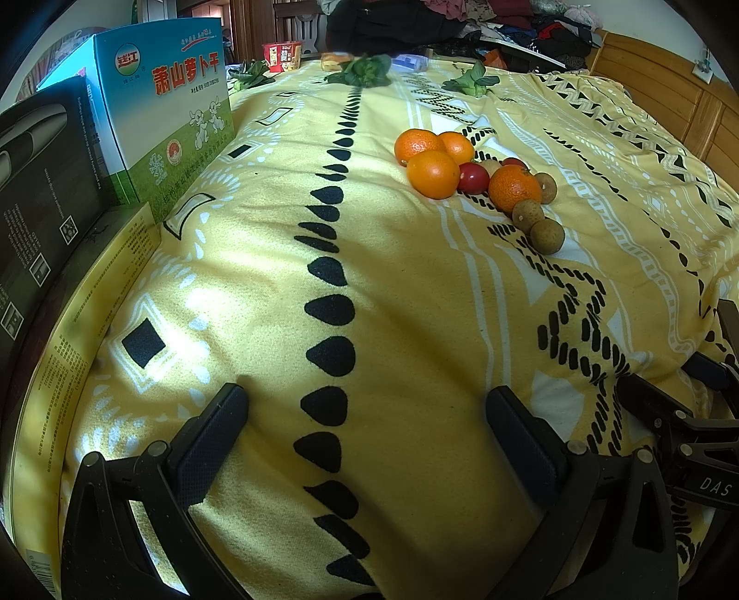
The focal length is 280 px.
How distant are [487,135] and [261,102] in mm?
295

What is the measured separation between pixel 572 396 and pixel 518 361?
0.031 meters

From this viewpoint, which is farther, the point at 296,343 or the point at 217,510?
the point at 296,343

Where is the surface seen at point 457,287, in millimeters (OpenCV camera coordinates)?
(36, -8, 113)

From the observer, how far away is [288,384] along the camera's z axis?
0.089 meters

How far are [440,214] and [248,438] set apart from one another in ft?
0.467

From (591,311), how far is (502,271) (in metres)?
0.058

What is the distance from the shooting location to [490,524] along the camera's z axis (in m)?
0.062

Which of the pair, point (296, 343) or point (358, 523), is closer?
point (358, 523)

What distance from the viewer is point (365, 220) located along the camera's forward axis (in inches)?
5.46

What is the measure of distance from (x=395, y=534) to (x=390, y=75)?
0.783 meters

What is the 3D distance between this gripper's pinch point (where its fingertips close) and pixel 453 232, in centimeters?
8.6

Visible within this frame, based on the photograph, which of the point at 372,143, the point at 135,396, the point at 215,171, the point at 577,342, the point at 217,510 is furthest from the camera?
the point at 372,143

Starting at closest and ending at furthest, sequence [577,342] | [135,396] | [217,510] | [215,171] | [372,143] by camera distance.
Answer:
[217,510]
[135,396]
[577,342]
[215,171]
[372,143]

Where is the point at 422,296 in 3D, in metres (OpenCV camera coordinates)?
(0.021, -0.004, 0.110)

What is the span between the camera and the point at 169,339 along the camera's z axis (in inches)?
3.82

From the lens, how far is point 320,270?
10.8 centimetres

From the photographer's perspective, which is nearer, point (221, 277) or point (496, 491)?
point (496, 491)

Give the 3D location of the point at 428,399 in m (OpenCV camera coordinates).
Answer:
(0.019, 0.030, 0.088)

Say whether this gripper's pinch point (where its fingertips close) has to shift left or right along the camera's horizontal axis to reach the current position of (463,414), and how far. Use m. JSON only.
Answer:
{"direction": "right", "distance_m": 0.032}

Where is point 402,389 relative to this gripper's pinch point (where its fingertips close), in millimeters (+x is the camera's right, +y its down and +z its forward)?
(11, -8, -42)

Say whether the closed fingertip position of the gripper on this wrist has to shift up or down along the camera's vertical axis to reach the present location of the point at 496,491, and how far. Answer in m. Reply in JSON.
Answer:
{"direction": "down", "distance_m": 0.024}

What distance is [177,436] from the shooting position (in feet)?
0.213

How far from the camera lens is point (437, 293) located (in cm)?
11.1

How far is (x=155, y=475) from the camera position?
0.048 m

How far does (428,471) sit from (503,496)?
2.8 centimetres

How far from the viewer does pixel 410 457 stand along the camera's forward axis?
7.6 centimetres
